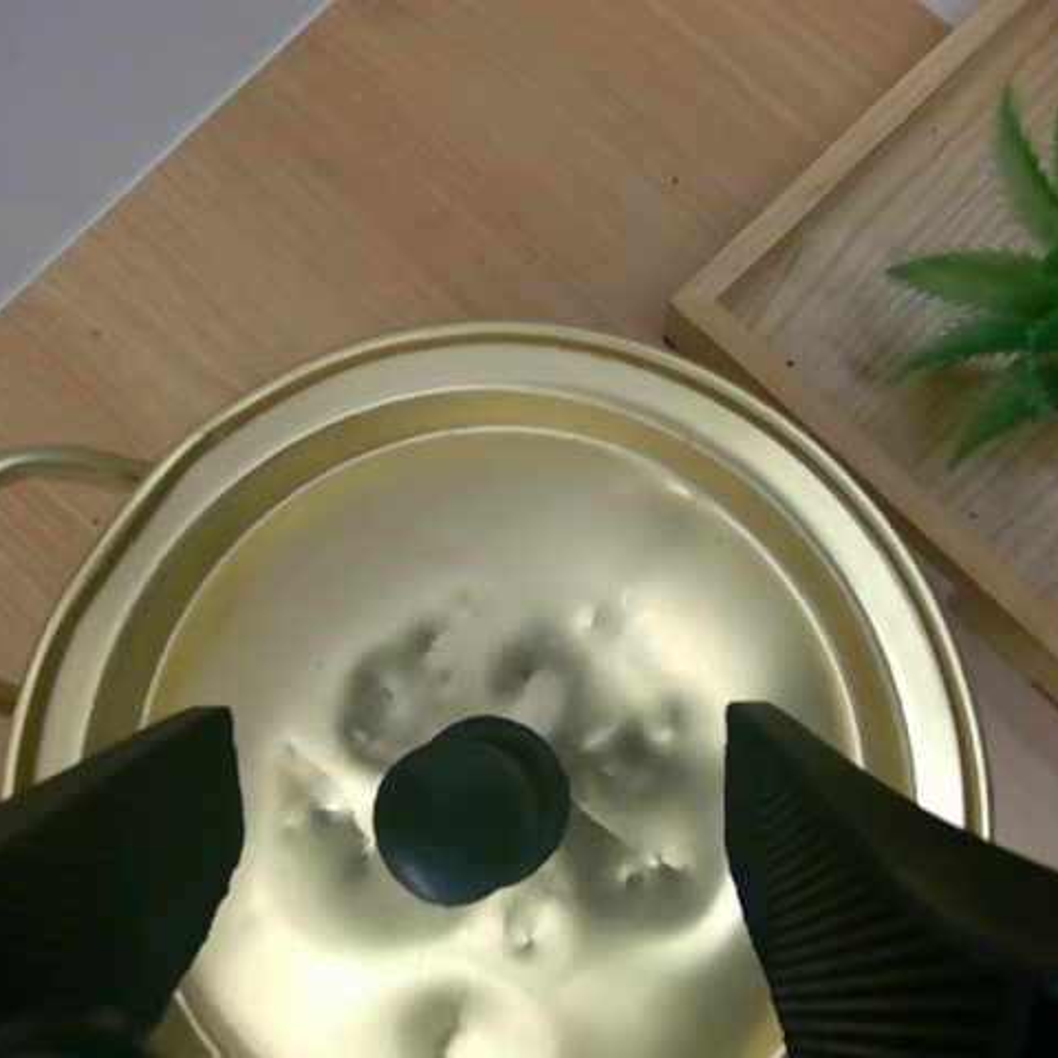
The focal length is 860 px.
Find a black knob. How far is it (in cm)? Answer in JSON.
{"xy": [474, 805], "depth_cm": 12.2}
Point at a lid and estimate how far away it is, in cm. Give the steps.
Pixel: (538, 527)
Edges: (23, 692), (966, 692)
Apparent size = 966 − 23 = 943 px
Real size ≈ 16.6 cm
Depth = focal length × real size / apparent size = 860 × 16.6 / 943 = 15.1 cm
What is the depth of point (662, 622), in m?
0.15
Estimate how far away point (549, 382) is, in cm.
16.0
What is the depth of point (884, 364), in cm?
22.2
